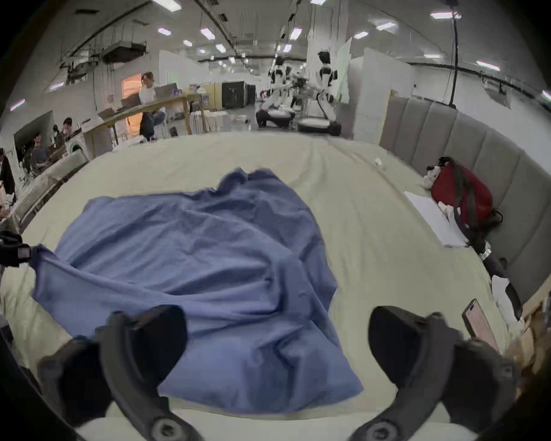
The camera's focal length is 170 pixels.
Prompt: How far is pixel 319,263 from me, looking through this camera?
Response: About 23.4 centimeters.

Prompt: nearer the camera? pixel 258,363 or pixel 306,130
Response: Pixel 258,363.

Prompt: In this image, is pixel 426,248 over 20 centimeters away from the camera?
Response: Yes.

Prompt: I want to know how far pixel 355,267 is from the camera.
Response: About 24.2 centimeters.

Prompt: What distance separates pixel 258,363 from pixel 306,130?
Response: About 287.3 centimeters.

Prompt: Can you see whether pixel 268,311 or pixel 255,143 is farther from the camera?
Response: Pixel 255,143.

